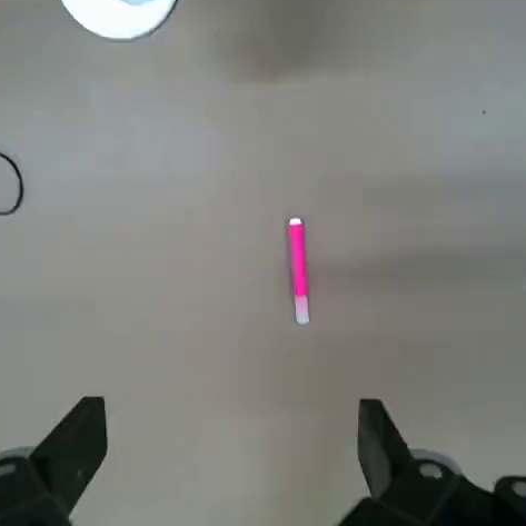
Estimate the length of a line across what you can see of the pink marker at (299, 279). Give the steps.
Real span ≈ 13.5 cm
Edges: (296, 218), (302, 323)
Apparent span = √((302 - 296)² + (323 - 218)²) = 105 px
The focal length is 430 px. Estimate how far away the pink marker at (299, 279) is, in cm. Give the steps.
Depth = focal length × real span / apparent span = 430 × 13.5 / 105 = 55.3 cm
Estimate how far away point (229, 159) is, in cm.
51.9
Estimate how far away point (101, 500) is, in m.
0.630
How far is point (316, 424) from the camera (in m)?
0.593
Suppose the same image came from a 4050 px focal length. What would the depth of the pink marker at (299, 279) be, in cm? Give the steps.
Depth = focal length × real span / apparent span = 4050 × 13.5 / 105 = 520.7 cm
